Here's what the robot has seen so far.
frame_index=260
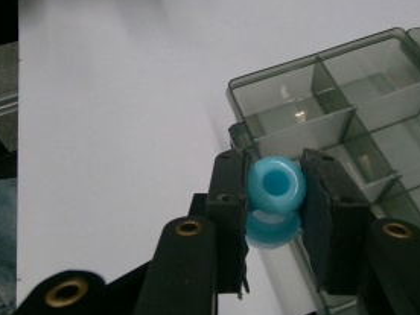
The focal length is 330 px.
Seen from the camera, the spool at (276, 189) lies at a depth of 8.6 centimetres.
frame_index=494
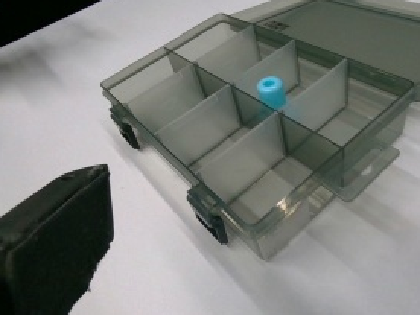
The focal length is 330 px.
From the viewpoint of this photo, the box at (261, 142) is 19.9 centimetres away.
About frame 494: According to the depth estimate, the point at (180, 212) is 22.0 centimetres from the camera.
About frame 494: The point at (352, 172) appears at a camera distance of 15.9 centimetres.
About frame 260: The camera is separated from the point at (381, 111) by 20.7 centimetres.
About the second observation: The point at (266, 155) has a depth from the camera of 21.0 centimetres.
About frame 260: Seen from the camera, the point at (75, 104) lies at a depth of 28.6 centimetres.
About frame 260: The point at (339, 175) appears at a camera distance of 7.8 centimetres.
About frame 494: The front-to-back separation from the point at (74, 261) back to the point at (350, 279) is 9.2 centimetres.
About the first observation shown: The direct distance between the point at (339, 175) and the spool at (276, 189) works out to 1.7 centimetres.
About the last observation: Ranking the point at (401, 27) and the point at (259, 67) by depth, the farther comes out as the point at (401, 27).
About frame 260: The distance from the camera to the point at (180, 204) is 22.7 centimetres.
